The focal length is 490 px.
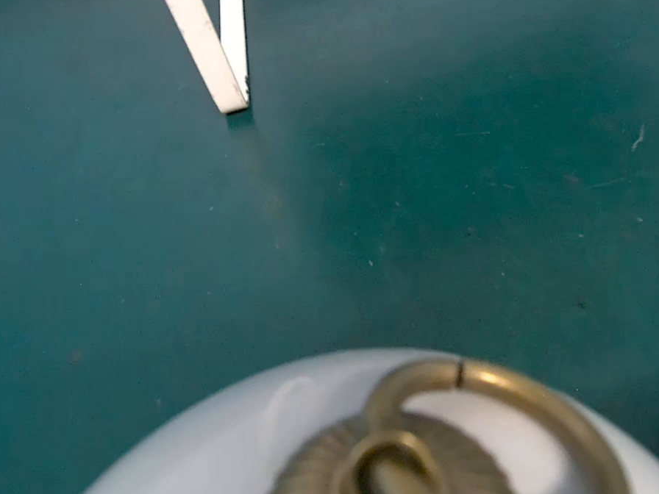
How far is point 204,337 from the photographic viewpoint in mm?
159

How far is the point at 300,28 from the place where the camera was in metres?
0.229

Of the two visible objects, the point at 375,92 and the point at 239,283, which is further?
the point at 375,92

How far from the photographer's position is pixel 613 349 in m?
0.126

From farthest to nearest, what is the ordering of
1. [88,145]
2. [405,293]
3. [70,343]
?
1. [88,145]
2. [70,343]
3. [405,293]

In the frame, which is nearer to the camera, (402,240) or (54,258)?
(402,240)

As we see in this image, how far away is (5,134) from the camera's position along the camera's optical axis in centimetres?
23.6

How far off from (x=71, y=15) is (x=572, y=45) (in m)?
0.251

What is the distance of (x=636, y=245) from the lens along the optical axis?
0.138m

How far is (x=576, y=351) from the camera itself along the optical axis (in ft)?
0.420

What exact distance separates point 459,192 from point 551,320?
0.165 ft

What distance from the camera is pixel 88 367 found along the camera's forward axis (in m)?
0.165

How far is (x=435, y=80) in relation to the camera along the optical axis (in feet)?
0.629

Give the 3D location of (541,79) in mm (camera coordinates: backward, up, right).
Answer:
(-179, 60, 81)

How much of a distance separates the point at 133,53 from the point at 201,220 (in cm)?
11.0

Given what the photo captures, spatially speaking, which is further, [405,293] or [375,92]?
[375,92]

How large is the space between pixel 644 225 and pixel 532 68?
75 millimetres

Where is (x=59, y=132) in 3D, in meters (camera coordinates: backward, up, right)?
(-0.229, 0.046, -0.115)

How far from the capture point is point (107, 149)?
0.707 ft

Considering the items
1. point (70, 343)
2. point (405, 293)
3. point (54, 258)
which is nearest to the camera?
point (405, 293)

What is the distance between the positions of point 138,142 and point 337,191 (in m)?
0.091

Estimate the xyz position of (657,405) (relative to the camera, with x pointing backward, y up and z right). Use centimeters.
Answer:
(-11.6, -3.8, 8.3)

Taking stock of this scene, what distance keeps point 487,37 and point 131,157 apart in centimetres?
15.2
